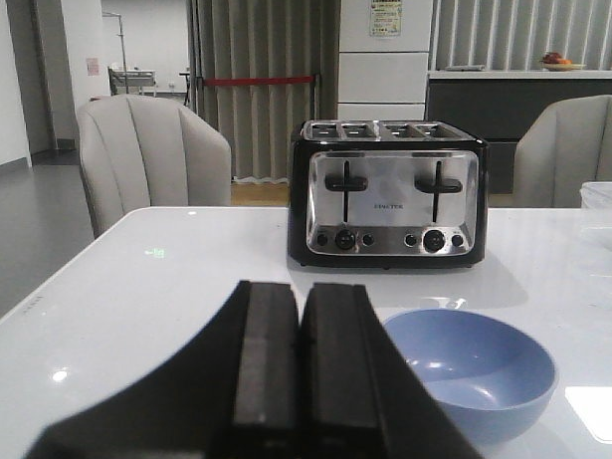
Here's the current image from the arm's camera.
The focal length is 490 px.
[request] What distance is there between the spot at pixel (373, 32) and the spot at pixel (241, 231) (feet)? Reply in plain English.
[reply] My estimate is 9.1 feet.
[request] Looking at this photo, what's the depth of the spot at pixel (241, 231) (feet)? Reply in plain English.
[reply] Estimated at 2.7 feet.
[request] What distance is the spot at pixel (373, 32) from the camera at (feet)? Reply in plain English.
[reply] Depth: 10.5 feet.
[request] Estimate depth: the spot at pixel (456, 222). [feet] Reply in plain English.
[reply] 2.1 feet.
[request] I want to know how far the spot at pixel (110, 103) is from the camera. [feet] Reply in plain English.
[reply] The spot at pixel (110, 103) sits about 5.0 feet away.
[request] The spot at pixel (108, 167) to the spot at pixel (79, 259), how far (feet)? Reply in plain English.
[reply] approx 2.8 feet
